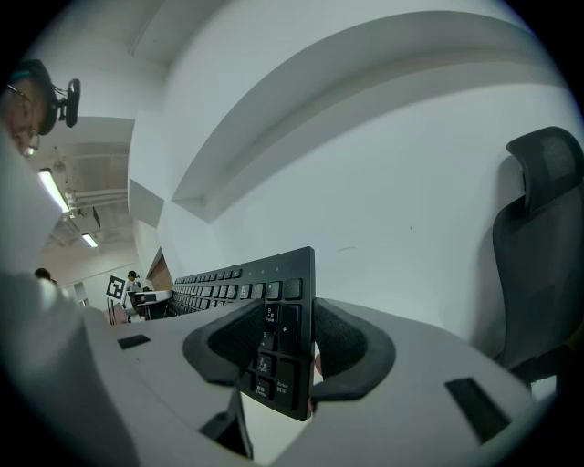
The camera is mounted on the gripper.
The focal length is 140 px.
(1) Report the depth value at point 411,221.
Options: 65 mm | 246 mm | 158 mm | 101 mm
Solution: 158 mm
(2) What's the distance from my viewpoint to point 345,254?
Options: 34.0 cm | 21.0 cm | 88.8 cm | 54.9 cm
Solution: 21.0 cm
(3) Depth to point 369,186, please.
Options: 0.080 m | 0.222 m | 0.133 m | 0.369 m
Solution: 0.222 m
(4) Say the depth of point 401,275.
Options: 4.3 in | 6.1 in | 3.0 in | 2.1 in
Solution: 6.1 in
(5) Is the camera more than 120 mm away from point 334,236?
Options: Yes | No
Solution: Yes
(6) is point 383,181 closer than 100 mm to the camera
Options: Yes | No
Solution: No
